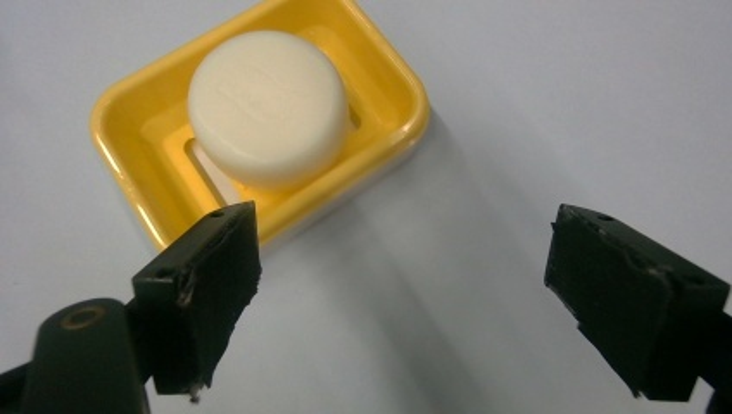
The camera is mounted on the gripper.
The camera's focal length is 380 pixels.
<question>Hey, how wide's the round white soap bar at column 268, row 104? Tell me briefly.</question>
<answer>2.5 inches wide.</answer>
<question>Depth reading at the round white soap bar at column 268, row 104? Tell me briefly.</question>
<answer>The round white soap bar at column 268, row 104 sits about 5.8 inches away.</answer>
<question>Let me know the depth of the yellow soap dish at column 121, row 147. Tell me briefly.</question>
<answer>6.3 inches or so.</answer>
